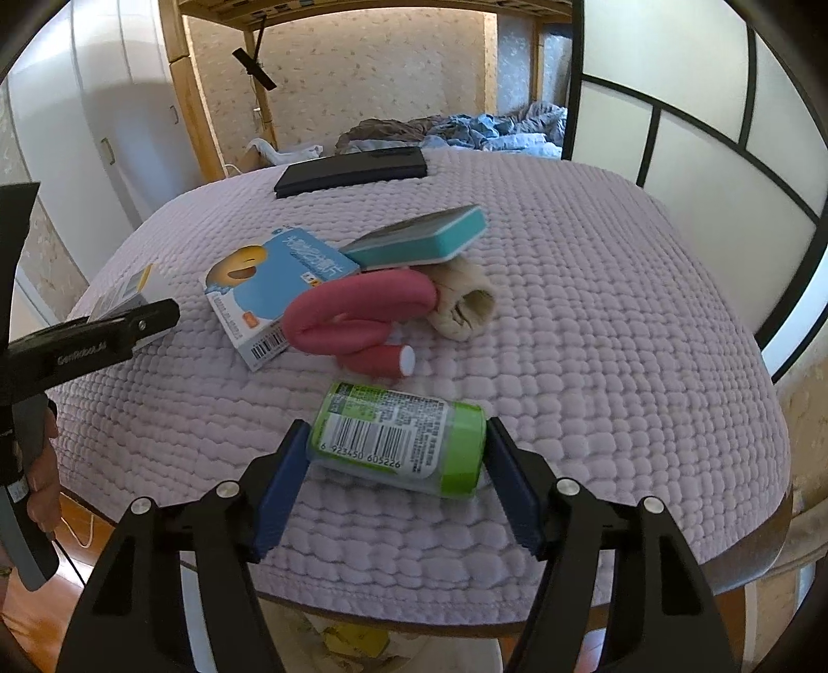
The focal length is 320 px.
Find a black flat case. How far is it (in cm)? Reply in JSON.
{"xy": [352, 169], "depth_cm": 27.2}
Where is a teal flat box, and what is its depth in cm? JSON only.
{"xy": [419, 238], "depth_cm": 12.8}
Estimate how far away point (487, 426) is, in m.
0.105
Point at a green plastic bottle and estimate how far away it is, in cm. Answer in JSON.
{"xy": [399, 440], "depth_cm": 10.1}
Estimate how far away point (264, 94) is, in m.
1.397
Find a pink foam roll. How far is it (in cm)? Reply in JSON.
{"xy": [357, 321], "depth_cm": 13.0}
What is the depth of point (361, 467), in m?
0.100
